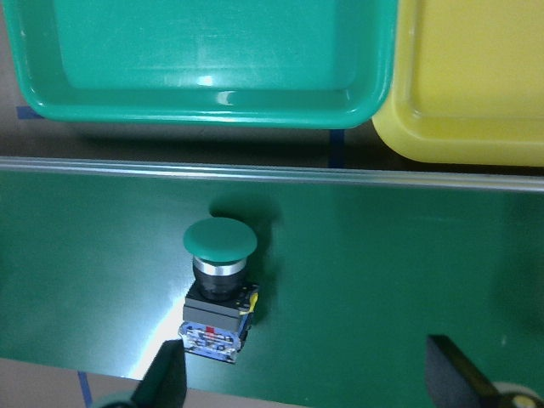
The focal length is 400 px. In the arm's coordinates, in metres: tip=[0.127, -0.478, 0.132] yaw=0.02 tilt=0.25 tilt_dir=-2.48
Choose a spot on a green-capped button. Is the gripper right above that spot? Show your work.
Green-capped button: at (216, 240)
Spot straight below the gripper: (318, 274)
Offset right in the image ≈ -0.054 m
Offset up in the image ≈ 0.024 m
Image right, in the arm's axes = (cos(yaw), sin(yaw)) = (cos(0.02), sin(0.02)) = (1.000, 0.020)
Image up, in the arm's axes = (-sin(yaw), cos(yaw)) = (-0.020, 1.000)
Move = offset right × image right + offset up × image up = -0.054 × (1.000, 0.020) + 0.024 × (-0.020, 1.000) = (-0.054, 0.023) m
New position = tip + move = (0.127, -0.478) + (-0.054, 0.023) = (0.073, -0.455) m
Distance to move = √((-0.054)² + 0.023²) = 0.059 m
Lined up (within 0.02 m)? 0.059 ≥ 0.02, so no
